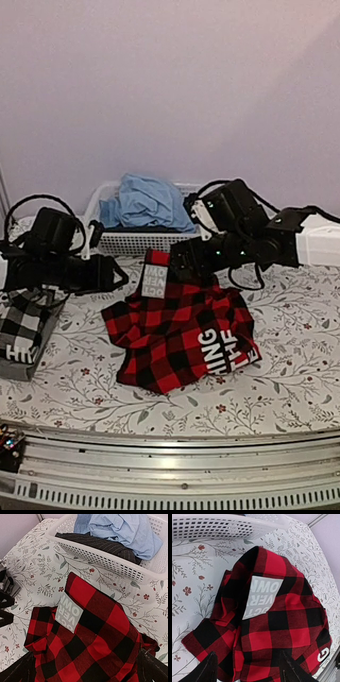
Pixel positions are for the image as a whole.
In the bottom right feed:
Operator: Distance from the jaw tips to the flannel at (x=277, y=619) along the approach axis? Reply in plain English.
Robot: 4.3 inches.
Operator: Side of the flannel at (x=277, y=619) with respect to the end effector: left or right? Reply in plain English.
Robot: Hmm, right.
